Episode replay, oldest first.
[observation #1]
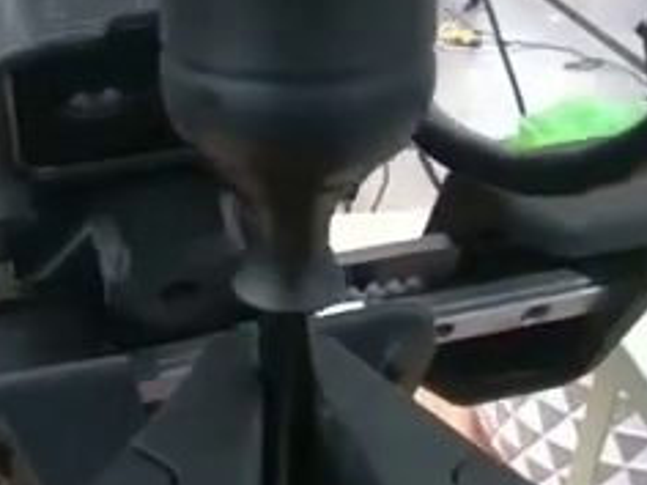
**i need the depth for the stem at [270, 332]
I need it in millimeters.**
94 mm

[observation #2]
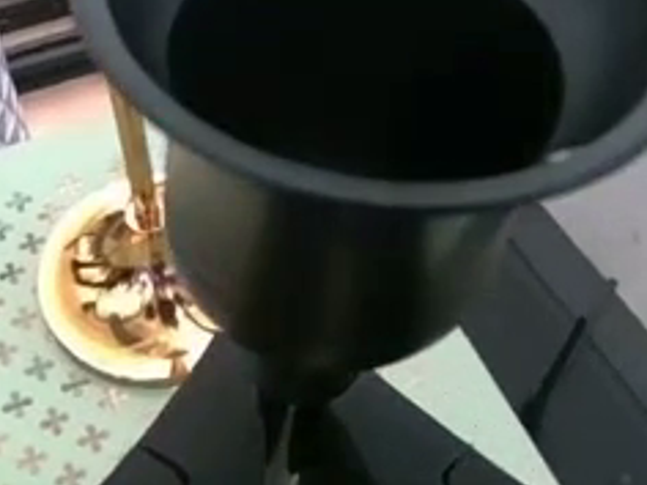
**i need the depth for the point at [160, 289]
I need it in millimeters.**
223 mm

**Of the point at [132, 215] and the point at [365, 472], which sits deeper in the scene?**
The point at [132, 215]

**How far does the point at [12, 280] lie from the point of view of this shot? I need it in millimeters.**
238 mm

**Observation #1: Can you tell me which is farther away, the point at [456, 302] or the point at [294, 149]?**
The point at [456, 302]

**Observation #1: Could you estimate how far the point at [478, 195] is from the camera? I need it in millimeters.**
166 mm

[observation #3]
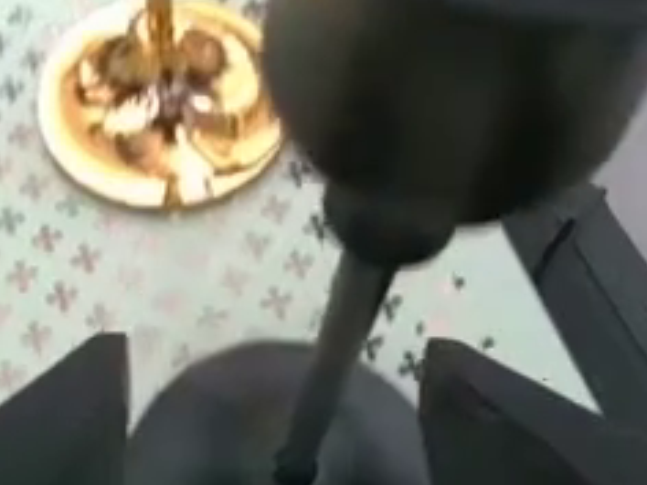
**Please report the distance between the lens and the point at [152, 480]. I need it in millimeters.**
175 mm

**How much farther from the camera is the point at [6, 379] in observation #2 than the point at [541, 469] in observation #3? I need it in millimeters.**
145 mm

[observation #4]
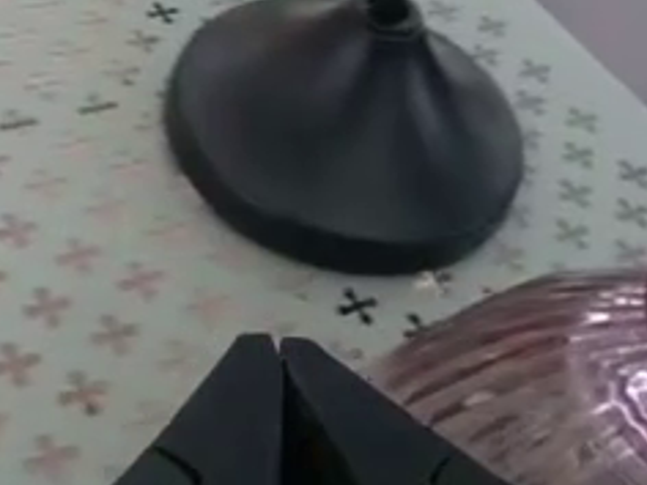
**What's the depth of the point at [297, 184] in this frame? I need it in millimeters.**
148 mm

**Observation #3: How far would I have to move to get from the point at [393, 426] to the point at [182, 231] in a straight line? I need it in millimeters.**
68 mm

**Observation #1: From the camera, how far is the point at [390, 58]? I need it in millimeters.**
83 mm

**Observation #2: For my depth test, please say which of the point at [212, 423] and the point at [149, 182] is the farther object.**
The point at [149, 182]

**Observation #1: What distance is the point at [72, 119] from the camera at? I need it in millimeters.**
127 mm

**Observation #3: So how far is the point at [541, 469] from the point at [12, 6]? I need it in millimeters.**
210 mm

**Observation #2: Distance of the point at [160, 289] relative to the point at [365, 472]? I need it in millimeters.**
158 mm

